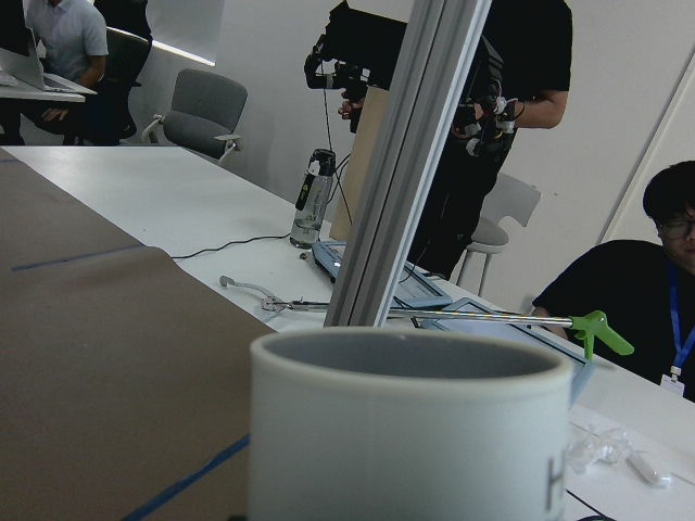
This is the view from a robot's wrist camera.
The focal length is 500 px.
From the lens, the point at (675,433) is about 90 centimeters away.
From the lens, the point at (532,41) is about 141 centimeters away.
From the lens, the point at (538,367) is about 15 centimeters away.
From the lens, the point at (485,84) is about 109 centimeters away.
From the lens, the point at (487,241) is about 183 centimeters away.
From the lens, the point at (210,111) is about 278 centimeters away.
